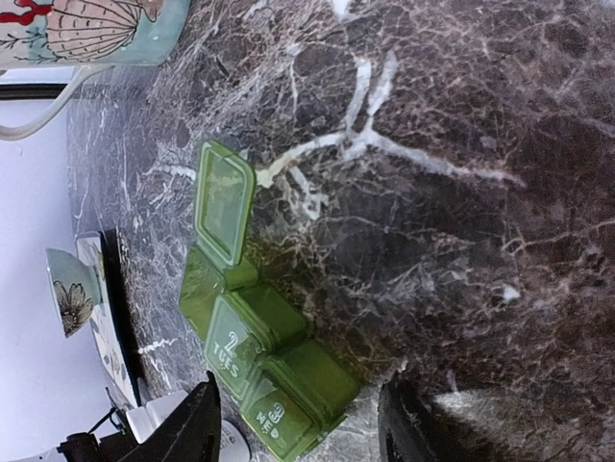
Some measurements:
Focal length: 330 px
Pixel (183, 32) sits 16.3 centimeters from the camera.
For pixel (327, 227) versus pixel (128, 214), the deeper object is pixel (128, 214).
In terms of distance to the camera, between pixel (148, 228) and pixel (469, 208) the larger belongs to pixel (148, 228).
